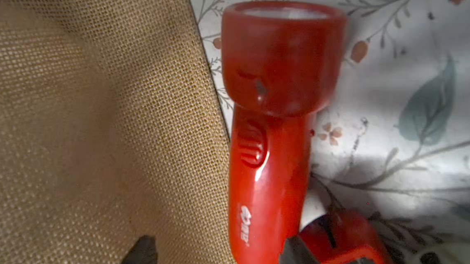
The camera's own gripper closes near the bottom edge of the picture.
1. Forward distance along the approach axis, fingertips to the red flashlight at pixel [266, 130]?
0.028 metres along the approach axis.
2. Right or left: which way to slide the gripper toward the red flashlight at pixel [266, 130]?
right
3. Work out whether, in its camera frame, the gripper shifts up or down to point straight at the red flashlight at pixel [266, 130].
Go up to aim at the red flashlight at pixel [266, 130].
